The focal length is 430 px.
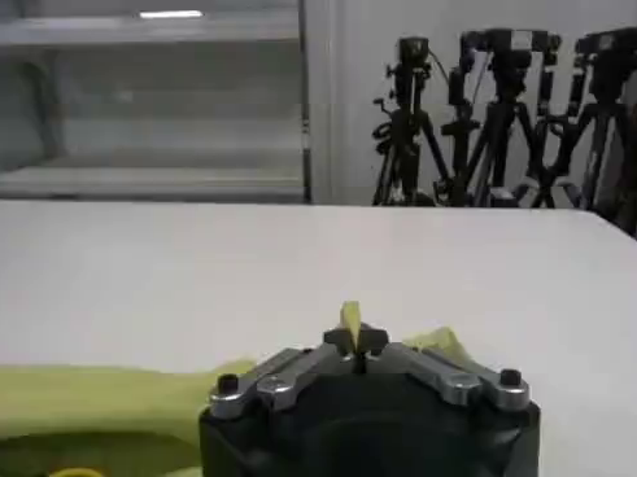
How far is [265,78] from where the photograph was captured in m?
1.388

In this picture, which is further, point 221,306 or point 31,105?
point 31,105

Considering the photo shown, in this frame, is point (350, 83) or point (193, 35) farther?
point (350, 83)

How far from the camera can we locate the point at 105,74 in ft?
4.726

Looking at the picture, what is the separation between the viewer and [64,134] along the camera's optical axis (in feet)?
4.996

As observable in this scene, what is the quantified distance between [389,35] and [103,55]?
94.9 centimetres

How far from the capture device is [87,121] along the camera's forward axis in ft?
4.921

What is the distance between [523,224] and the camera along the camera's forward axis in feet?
1.807

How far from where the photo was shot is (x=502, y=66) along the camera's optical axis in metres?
1.107

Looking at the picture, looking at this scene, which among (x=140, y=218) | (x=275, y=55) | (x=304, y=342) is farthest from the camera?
(x=275, y=55)

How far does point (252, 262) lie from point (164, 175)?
835 mm

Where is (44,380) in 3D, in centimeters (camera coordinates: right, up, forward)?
(-17.1, -8.9, 27.5)

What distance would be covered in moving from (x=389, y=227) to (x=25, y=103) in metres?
1.391

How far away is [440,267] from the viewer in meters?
0.436

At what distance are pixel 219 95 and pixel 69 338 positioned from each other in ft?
4.002

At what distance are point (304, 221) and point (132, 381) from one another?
0.361 metres

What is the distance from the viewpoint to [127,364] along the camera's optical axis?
30.3 centimetres

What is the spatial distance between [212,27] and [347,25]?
631 mm

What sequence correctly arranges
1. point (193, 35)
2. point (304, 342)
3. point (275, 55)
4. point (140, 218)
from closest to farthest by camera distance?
1. point (304, 342)
2. point (140, 218)
3. point (193, 35)
4. point (275, 55)

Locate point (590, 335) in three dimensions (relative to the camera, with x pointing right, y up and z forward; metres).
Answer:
(0.207, -0.073, 0.311)

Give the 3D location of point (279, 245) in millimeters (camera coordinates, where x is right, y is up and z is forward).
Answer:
(-45, -9, 507)

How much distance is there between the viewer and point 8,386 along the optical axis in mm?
273

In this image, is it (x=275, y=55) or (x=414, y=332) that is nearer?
(x=414, y=332)
